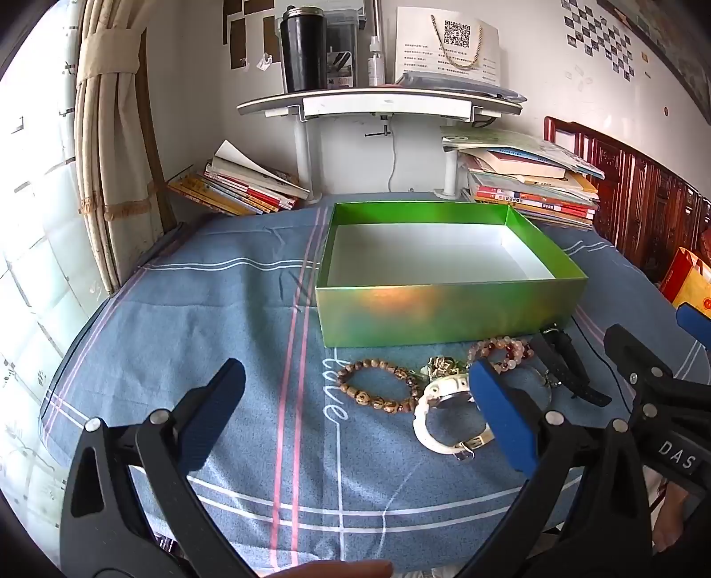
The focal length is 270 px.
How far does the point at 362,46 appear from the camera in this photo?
37.7 centimetres

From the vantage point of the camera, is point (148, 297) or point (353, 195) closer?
point (148, 297)

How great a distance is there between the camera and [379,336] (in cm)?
24.5

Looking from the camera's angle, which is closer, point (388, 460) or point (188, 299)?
point (388, 460)

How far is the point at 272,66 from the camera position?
1.570 ft

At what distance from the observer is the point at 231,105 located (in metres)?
0.526

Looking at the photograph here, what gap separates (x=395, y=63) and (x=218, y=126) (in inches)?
17.85

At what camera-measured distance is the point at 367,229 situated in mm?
397

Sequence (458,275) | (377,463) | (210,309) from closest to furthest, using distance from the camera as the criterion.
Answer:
(377,463), (210,309), (458,275)

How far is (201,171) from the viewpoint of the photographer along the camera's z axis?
504 mm

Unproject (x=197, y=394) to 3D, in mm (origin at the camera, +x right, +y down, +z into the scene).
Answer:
(-53, 38, 76)

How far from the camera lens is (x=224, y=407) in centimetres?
8.3

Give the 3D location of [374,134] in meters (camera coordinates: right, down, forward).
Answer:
(0.045, -0.335, 0.557)

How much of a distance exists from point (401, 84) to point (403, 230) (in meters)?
0.258

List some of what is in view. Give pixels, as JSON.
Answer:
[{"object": "brown wooden bead bracelet", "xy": [378, 387]}]

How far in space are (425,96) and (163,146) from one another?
54.3cm

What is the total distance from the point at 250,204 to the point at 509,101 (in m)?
0.528

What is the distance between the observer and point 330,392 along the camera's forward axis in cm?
21.8
